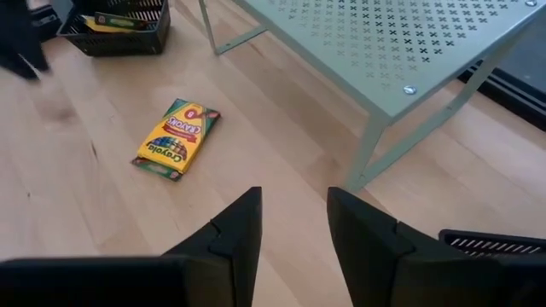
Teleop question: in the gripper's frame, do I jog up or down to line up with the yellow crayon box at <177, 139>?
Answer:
down
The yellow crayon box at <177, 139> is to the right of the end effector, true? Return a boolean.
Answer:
false
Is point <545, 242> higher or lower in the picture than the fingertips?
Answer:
lower
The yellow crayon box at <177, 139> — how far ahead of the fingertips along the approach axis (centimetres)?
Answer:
about 24.5 cm
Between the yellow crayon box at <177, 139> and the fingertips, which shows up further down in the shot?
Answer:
the fingertips
